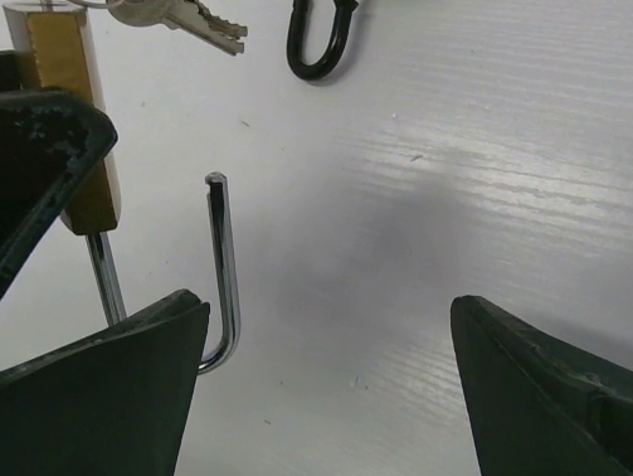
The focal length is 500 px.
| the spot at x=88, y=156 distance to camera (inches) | 3.9 |
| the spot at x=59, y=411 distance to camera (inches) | 2.9 |
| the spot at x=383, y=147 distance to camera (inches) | 9.6 |
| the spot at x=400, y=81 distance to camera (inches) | 9.5 |
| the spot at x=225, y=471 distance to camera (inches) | 11.4 |
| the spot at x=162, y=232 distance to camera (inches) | 12.7 |
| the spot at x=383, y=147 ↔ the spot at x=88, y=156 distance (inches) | 6.6 |
